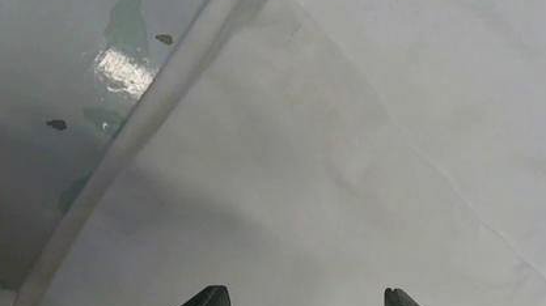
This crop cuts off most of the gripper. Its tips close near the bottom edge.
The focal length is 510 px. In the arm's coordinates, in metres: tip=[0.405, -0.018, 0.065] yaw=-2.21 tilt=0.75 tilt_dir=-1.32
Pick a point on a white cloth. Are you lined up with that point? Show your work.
White cloth: pixel (477, 114)
Where the gripper would land if it went straight down: (236, 242)
Offset right in the image ≈ 0.121 m
Offset up in the image ≈ 0.043 m
Image right, in the arm's axes = (cos(yaw), sin(yaw)) = (cos(-2.21), sin(-2.21)) = (-0.597, -0.803)
Image up, in the arm's axes = (-sin(yaw), cos(yaw)) = (0.803, -0.597)
Move = offset right * image right + offset up * image up = 0.121 * (-0.597, -0.803) + 0.043 * (0.803, -0.597) = (-0.038, -0.123) m
New position = tip + move = (0.405, -0.018) + (-0.038, -0.123) = (0.367, -0.141) m
Length of the move = sqrt((-0.038)^2 + (-0.123)^2) = 0.129 m
Lined up (within 0.02 m)? 0.129 >= 0.02, so no
